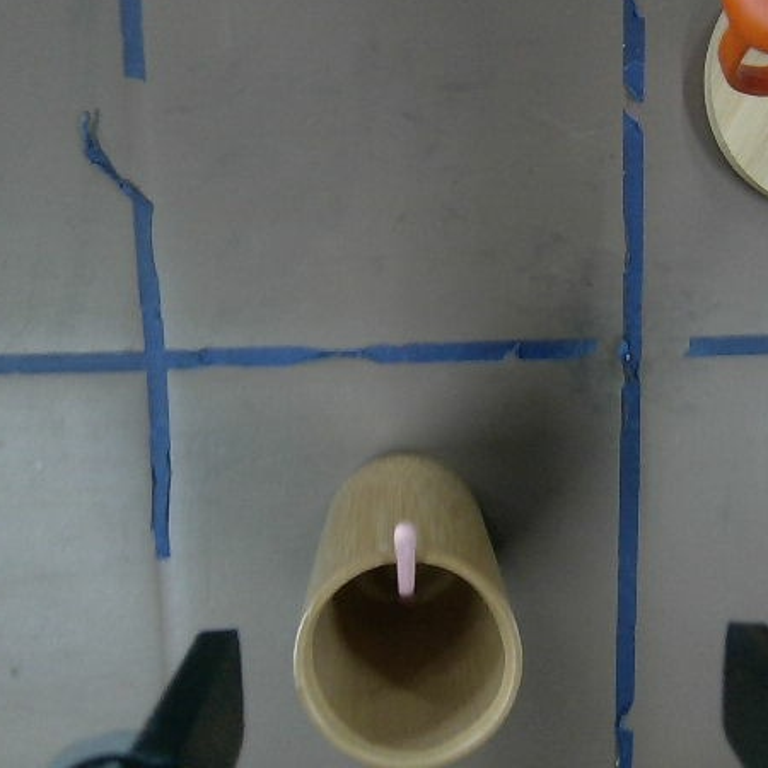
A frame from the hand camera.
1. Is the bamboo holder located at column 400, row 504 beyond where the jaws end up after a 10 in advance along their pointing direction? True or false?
False
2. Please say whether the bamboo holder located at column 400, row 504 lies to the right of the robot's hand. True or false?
False
